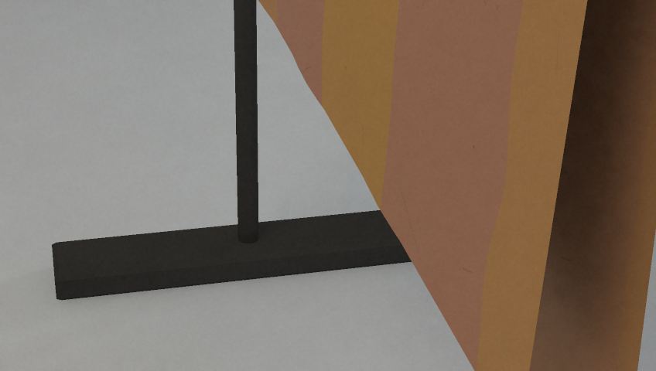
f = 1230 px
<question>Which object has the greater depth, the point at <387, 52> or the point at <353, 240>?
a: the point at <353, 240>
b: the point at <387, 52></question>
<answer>a</answer>
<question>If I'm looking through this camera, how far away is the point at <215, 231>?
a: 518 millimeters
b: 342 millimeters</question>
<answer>a</answer>
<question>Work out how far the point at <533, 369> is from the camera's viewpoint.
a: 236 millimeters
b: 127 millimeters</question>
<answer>a</answer>
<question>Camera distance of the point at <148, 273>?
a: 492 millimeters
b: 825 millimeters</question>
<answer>a</answer>
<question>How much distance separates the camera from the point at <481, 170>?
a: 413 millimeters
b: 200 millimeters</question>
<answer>b</answer>
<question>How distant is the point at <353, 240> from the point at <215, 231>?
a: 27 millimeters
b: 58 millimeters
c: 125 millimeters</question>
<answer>b</answer>
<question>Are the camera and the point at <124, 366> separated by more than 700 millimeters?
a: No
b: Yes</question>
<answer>a</answer>
